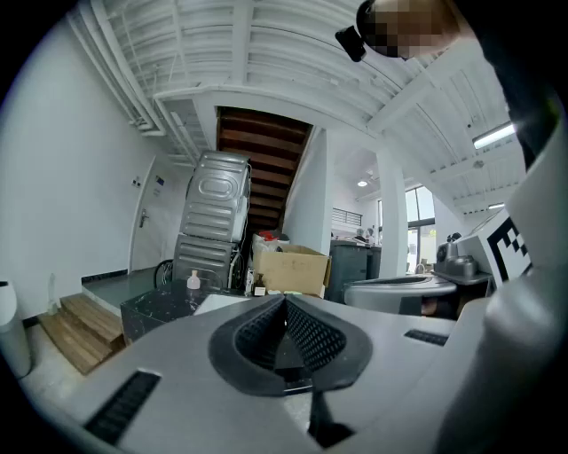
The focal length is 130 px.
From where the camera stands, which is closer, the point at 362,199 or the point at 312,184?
the point at 312,184

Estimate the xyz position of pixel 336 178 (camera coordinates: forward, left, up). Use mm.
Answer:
(2782, -1186, 1104)

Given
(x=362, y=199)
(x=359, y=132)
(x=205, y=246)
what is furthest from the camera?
(x=362, y=199)

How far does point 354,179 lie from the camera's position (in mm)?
2595

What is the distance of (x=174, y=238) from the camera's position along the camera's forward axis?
267.5cm

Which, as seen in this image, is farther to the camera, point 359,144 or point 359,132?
point 359,144

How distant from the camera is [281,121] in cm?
154.0

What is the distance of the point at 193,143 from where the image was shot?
1785mm

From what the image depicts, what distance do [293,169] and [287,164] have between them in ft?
0.42

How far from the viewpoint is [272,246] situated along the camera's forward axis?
3.676 ft

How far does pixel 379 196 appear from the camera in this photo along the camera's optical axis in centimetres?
276.2

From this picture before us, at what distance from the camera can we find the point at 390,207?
52.47 inches

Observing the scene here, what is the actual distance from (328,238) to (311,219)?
38.7 centimetres

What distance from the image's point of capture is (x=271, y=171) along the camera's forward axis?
6.961 ft

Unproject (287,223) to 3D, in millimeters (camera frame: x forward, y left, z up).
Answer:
(2621, -84, 79)

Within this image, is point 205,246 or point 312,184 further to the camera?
point 312,184

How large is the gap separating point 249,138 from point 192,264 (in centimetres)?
172.6

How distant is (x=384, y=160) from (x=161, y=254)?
444.6cm

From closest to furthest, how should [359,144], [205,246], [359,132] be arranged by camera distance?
[205,246] → [359,132] → [359,144]

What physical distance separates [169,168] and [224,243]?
2.65 m

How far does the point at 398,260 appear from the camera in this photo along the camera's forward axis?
1.16 m

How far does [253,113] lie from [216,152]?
0.92 m

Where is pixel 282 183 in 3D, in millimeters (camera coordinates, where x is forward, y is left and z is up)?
(2198, 18, 744)
